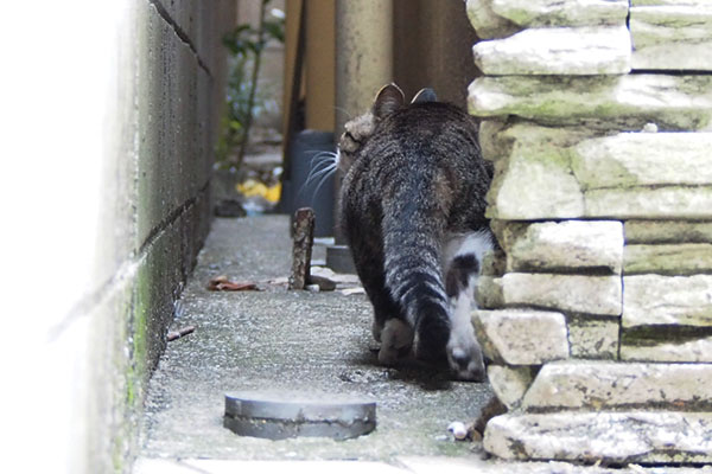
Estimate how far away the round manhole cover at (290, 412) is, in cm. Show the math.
Opposite edges: (223, 415), (376, 415)
Real size ≈ 38.4 cm
Size in the image = 376 - 223 = 153 px
Focal length ≈ 2170 px
Depth = focal length × real size / size in the image = 2170 × 38.4 / 153 = 544.6 cm
